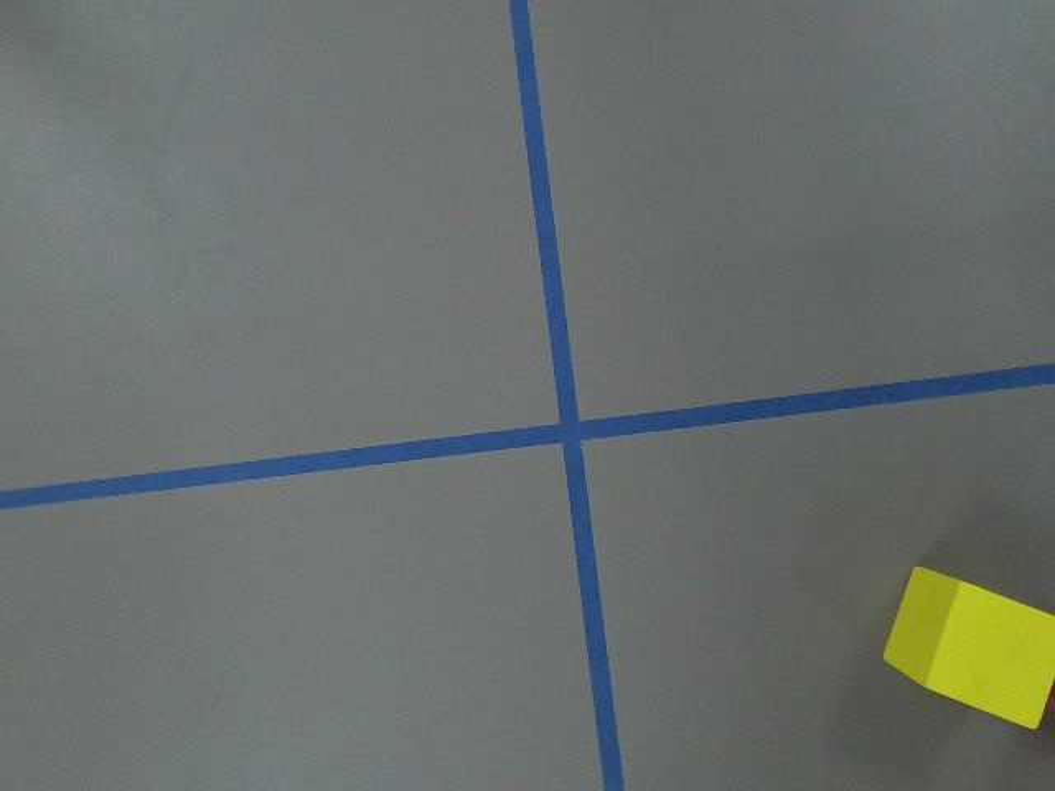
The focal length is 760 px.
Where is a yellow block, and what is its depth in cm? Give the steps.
Location: (973, 646)
Edge pixels: (956, 699), (996, 593)
Apparent size = √((996 - 956)² + (699 - 593)²) = 113 px
True size ≈ 4.9 cm
Distance from the camera = focal length · true size / apparent size = 760 · 4.9 / 113 = 33.0 cm
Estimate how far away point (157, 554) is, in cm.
41.7
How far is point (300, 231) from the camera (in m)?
0.42
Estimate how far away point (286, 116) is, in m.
0.43
